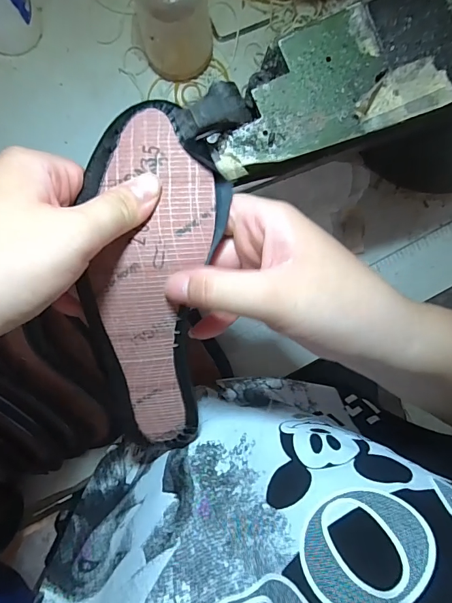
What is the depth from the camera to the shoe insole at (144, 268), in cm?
23.8
